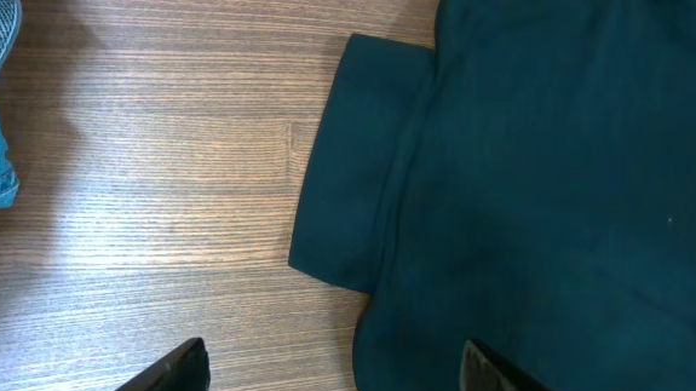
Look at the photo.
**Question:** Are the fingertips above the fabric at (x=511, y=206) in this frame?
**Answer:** no

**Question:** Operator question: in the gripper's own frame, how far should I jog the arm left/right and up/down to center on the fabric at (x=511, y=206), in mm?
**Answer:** 140 mm to the right, 58 mm down

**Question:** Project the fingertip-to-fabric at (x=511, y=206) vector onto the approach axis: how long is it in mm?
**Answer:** approx. 218 mm

